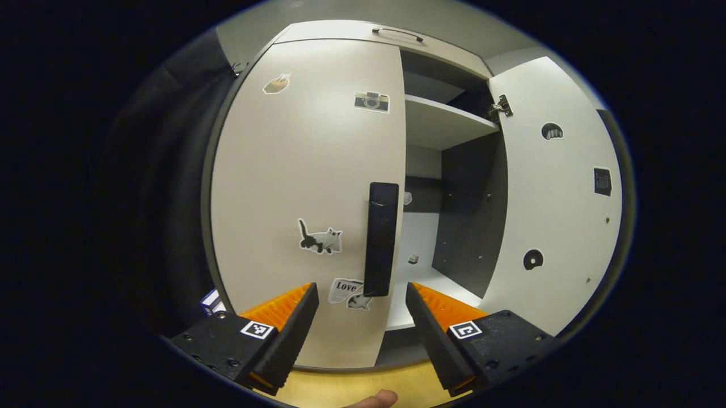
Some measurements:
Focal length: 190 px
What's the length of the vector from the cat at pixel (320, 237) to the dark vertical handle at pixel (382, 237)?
7.1 cm
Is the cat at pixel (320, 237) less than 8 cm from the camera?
No
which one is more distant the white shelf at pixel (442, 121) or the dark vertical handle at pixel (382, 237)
The white shelf
